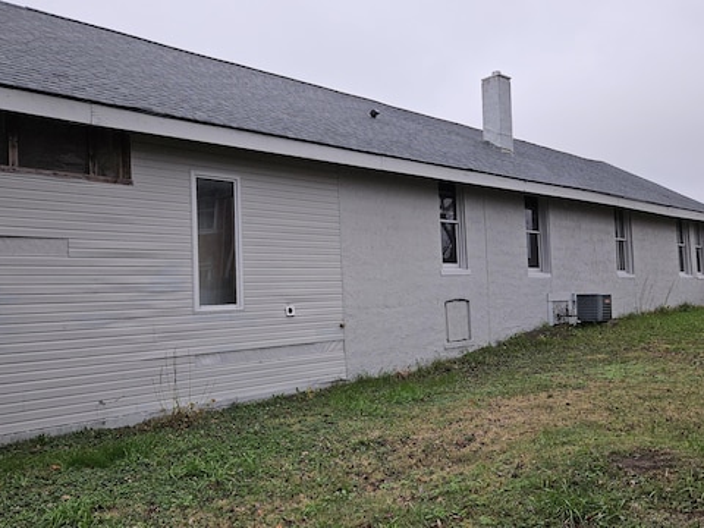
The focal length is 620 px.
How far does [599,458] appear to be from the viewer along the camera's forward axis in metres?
4.32

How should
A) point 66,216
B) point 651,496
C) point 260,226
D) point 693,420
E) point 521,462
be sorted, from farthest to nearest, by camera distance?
1. point 260,226
2. point 66,216
3. point 693,420
4. point 521,462
5. point 651,496

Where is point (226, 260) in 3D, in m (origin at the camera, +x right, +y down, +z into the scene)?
(-1.61, -0.05, 7.98)

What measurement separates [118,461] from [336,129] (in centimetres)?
607

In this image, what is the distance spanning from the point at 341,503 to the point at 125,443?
2.67 metres

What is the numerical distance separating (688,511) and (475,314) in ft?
26.6

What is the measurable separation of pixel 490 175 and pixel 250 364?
5.86 m

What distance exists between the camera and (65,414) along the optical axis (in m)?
6.39

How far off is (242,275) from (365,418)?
2.52 m

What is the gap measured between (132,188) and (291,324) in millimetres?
2796

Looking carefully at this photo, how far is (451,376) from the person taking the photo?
9.35 meters

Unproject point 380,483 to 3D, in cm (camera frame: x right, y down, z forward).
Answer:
(21, 160, 453)

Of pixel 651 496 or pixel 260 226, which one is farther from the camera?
pixel 260 226

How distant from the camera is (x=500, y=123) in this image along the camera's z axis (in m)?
15.0

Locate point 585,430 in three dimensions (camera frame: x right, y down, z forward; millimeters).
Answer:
(1987, 1414, 5274)

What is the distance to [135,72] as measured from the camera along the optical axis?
8265mm

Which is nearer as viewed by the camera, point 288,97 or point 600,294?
point 288,97

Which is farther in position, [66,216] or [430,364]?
[430,364]

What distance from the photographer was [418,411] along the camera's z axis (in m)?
6.98

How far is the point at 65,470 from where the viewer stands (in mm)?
5125

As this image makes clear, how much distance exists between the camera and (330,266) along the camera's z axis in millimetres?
9125

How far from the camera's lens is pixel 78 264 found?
6.59 meters

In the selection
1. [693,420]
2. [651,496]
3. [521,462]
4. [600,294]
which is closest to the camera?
[651,496]
